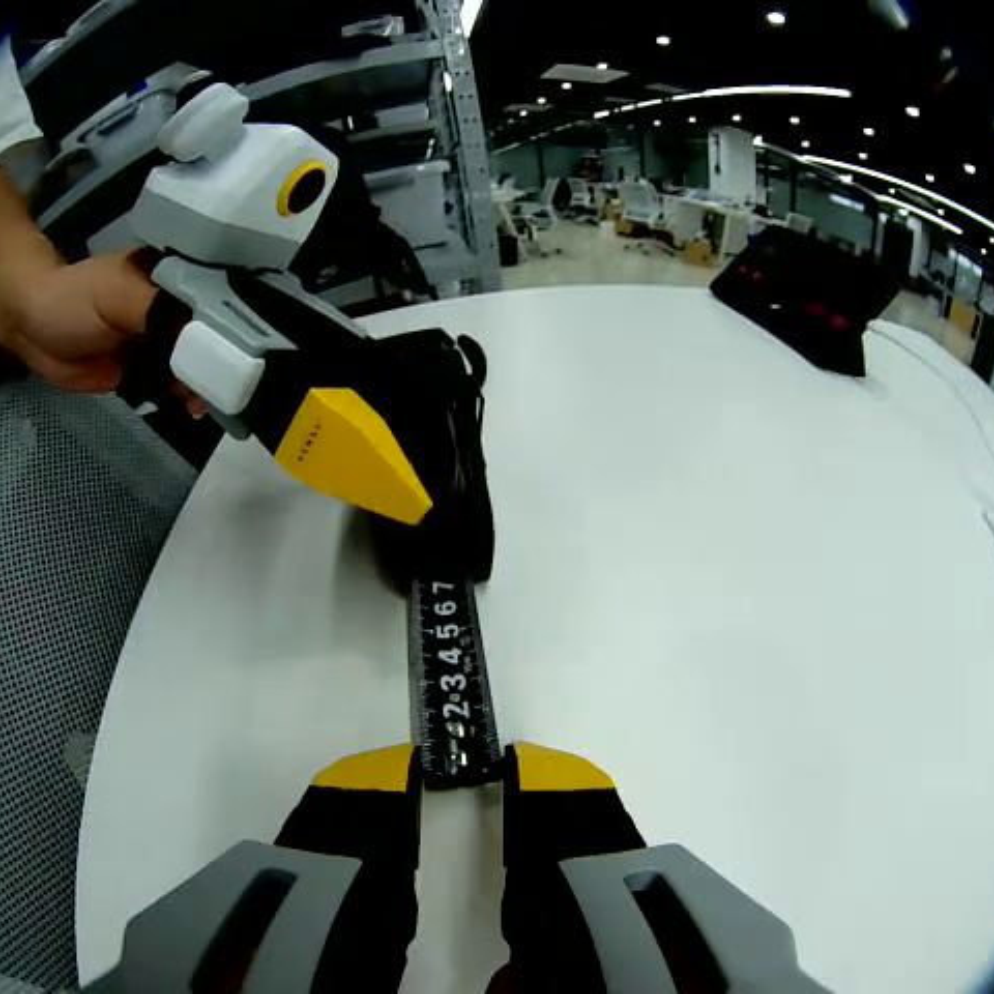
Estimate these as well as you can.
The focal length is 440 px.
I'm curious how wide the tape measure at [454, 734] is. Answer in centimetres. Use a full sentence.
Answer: Edge to edge, the tape measure at [454, 734] spans 2.3 cm.
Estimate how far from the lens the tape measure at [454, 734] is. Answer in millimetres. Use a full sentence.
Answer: Seen from the camera, the tape measure at [454, 734] lies at a depth of 114 mm.
